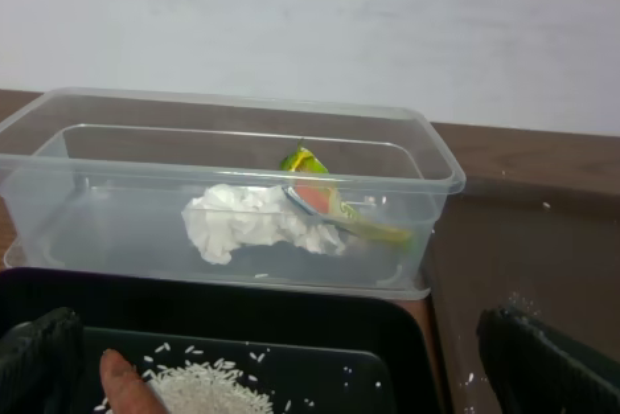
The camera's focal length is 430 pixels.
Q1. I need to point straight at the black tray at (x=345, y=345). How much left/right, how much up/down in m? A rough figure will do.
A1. right 0.04 / down 0.15

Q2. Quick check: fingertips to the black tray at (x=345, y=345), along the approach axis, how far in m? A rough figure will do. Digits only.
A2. 0.13

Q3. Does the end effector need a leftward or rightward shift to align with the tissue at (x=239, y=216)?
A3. left

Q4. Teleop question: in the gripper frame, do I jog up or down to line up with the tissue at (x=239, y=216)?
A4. down

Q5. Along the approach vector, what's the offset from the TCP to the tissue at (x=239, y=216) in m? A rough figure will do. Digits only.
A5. 0.18

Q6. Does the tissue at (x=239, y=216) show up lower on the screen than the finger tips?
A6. no

